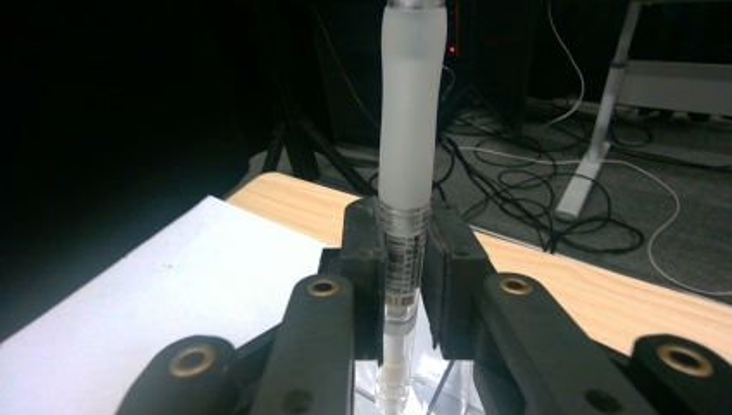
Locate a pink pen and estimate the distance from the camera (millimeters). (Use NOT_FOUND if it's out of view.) NOT_FOUND
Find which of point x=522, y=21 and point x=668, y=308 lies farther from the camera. point x=522, y=21
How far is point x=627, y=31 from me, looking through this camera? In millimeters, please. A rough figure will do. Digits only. 1117
